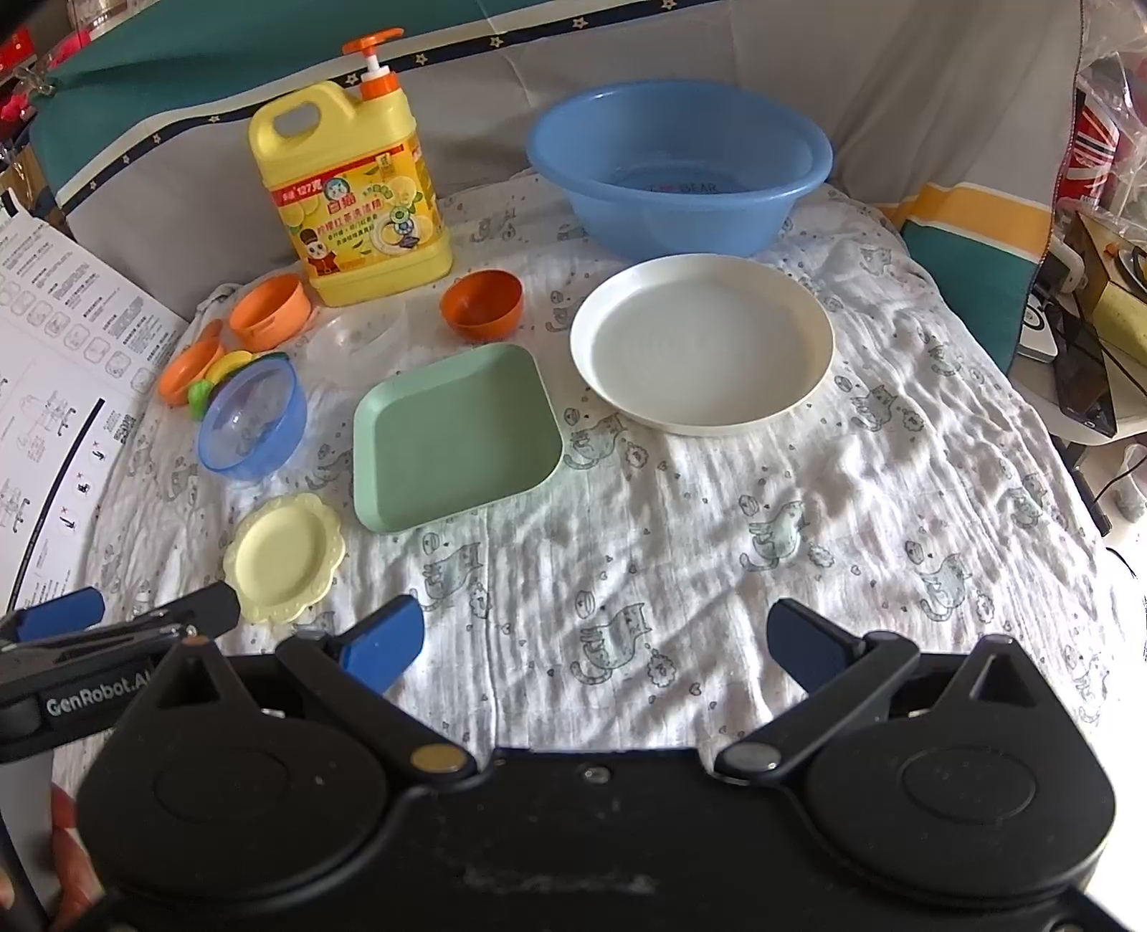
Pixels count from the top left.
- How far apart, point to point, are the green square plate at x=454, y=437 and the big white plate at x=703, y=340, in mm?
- I get 191 millimeters.
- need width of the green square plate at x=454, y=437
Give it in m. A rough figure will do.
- About 0.14 meters across.
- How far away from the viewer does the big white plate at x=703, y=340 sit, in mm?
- I'd estimate 378 millimeters.
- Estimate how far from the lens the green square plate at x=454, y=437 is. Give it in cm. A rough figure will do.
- Close to 36 centimeters.
